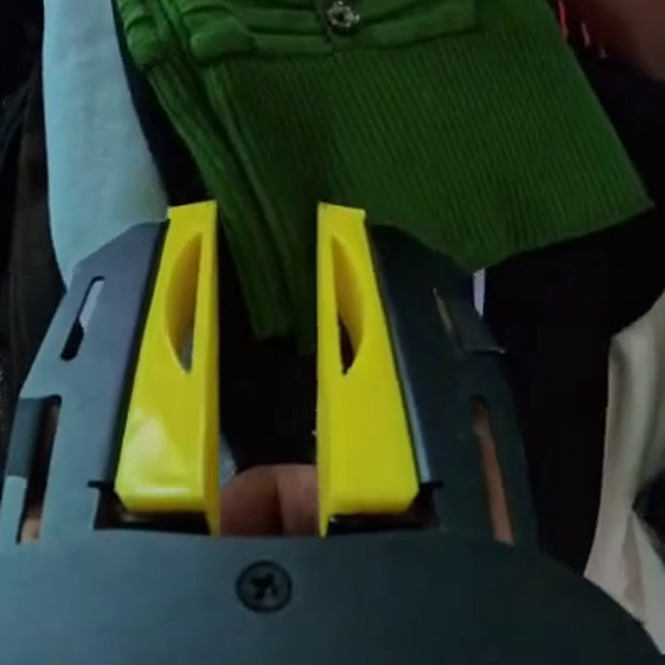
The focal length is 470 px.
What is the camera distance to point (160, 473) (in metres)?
0.066

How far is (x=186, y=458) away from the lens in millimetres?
68

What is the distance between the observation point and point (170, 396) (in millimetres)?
75

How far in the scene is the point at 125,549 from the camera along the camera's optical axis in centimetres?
5.2

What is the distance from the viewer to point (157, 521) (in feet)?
0.219

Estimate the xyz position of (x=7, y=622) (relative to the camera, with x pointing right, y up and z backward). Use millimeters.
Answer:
(-37, -37, -43)

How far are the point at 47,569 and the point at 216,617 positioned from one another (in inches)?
0.84

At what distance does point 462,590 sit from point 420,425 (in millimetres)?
28

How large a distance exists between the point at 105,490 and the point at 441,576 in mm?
48

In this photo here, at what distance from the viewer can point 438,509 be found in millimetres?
67

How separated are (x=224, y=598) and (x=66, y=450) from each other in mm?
35

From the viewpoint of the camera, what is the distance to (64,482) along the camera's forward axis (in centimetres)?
6.3

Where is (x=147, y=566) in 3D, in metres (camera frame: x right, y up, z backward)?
(-0.021, -0.029, -0.051)

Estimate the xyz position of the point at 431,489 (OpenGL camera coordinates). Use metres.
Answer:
(0.015, -0.024, -0.070)

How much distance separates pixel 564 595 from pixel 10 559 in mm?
69

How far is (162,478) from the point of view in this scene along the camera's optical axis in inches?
2.60

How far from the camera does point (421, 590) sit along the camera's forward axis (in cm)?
5.3

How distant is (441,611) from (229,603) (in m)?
0.024
